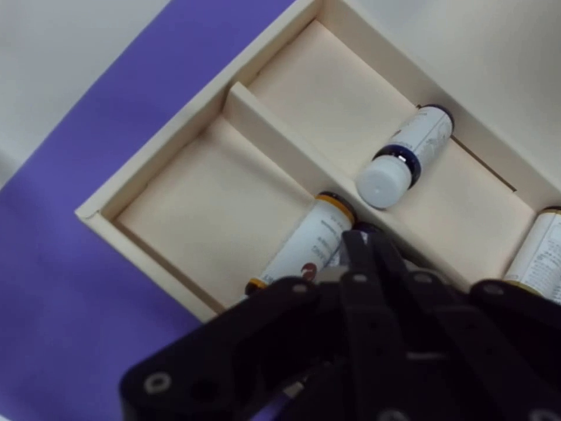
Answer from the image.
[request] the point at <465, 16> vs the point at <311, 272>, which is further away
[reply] point at <465, 16>
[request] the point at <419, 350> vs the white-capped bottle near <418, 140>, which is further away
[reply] white-capped bottle near <418, 140>
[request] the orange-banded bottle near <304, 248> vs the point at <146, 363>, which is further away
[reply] orange-banded bottle near <304, 248>
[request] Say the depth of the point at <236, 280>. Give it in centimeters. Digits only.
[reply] 20.5
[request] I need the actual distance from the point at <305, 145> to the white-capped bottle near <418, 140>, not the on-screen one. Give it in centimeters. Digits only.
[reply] 6.1
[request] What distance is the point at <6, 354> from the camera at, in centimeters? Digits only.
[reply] 17.8
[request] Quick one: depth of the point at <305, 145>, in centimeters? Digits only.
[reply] 20.7
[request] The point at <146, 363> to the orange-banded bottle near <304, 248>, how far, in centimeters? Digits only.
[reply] 11.3
